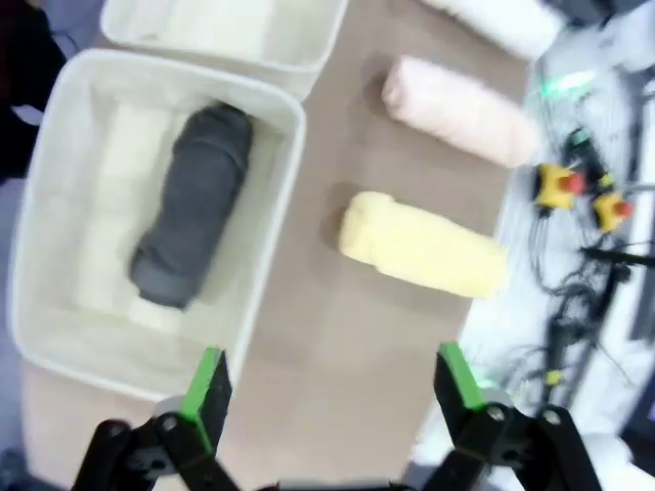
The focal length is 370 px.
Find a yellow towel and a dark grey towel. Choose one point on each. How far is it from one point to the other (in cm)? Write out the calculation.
Yellow towel: pixel (415, 246), depth ≈ 39.5 cm
Dark grey towel: pixel (171, 260), depth ≈ 32.6 cm
Offset across the image ≈ 24.1 cm
Depth offset = 39.5 - 32.6 = 6.9 cm
Total distance = sqrt(offset across the image^2 + depth offset^2) = sqrt(24.1^2 + 6.9^2) = 25.1 cm
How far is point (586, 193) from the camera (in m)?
0.703
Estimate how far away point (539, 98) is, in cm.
64.5
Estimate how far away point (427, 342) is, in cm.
49.3
